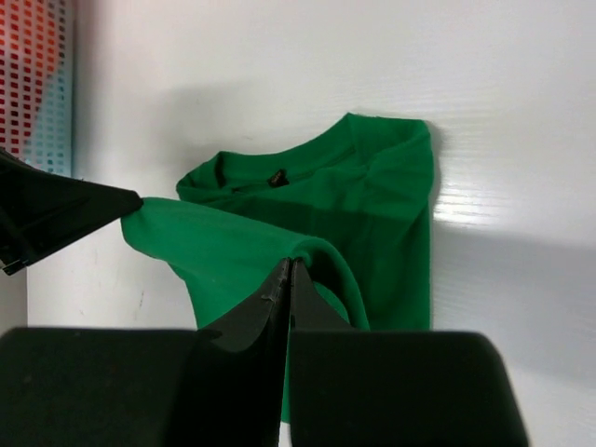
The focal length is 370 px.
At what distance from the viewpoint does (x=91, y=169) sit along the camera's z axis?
46.5cm

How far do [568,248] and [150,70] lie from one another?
410 millimetres

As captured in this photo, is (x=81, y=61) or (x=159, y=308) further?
(x=81, y=61)

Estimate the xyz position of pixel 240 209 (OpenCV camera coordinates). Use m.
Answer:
(-0.057, -0.009, 0.320)

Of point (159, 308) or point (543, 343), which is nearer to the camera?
point (543, 343)

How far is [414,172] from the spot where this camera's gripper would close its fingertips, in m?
0.126

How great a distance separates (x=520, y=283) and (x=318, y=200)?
0.142m

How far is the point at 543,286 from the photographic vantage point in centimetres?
21.0

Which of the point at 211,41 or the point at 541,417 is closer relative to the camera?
the point at 541,417

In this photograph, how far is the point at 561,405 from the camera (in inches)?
8.18

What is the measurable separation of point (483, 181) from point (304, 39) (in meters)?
0.175

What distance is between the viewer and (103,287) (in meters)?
0.464

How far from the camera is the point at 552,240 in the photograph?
0.677ft

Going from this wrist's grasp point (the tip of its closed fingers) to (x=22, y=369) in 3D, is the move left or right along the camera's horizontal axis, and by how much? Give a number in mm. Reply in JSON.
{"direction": "left", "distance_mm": 19}

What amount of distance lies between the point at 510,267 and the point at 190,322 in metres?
0.300

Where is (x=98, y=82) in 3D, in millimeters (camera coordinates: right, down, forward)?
(-258, -172, 448)

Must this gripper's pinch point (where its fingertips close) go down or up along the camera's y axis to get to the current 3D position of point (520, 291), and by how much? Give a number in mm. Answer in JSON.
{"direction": "down", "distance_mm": 23}

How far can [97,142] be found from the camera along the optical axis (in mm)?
455

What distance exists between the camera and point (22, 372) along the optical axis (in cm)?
3.2

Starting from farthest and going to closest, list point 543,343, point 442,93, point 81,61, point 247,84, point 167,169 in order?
point 81,61 → point 167,169 → point 247,84 → point 442,93 → point 543,343

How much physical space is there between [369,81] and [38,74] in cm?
39.8

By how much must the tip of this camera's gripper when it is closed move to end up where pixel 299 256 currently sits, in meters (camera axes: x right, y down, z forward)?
(0.003, -0.004, 0.007)

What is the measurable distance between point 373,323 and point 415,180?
0.103 metres

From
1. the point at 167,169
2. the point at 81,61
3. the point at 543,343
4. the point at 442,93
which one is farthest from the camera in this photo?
the point at 81,61

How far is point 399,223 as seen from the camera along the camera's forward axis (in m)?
0.244

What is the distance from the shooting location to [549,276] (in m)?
0.208

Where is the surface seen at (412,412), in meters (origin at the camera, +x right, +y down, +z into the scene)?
(0.009, 0.016, 0.030)
